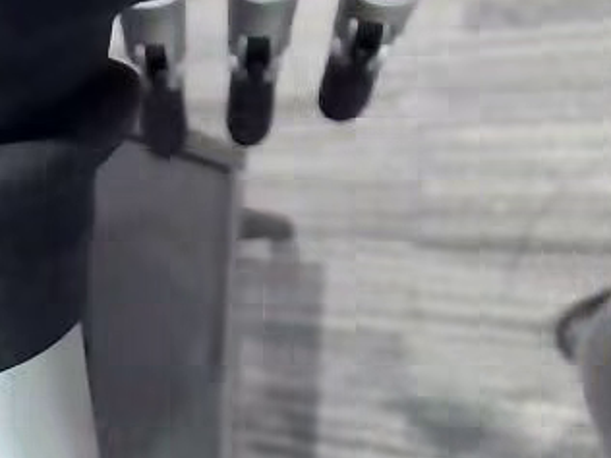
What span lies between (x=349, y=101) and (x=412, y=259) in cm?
43.0

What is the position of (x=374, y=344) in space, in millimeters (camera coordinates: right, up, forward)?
(67, -118, 605)

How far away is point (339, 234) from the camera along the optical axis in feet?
2.021

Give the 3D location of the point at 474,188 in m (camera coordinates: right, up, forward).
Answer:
(0.156, 0.038, 0.578)

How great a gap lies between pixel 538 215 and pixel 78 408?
0.537 m

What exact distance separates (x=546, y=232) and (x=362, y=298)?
0.177 metres

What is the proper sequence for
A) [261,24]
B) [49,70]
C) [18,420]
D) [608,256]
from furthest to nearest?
[608,256] > [261,24] > [18,420] > [49,70]

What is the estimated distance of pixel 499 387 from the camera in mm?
571

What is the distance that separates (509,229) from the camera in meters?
0.569

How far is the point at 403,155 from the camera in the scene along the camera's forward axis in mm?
599

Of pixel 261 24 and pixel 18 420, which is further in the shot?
pixel 261 24

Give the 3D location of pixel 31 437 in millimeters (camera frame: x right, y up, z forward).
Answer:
(-39, -30, 79)

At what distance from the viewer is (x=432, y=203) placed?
0.589 meters

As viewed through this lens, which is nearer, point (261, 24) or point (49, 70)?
point (49, 70)

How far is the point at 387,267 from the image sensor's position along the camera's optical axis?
601 mm

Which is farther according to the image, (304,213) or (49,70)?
(304,213)

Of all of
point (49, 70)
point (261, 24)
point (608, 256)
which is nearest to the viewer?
point (49, 70)

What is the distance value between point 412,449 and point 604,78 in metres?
0.383

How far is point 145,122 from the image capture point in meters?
0.159

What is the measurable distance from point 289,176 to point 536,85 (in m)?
0.247

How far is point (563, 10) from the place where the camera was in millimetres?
561

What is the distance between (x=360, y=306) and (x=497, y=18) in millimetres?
303

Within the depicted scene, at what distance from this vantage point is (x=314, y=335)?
2.047 ft
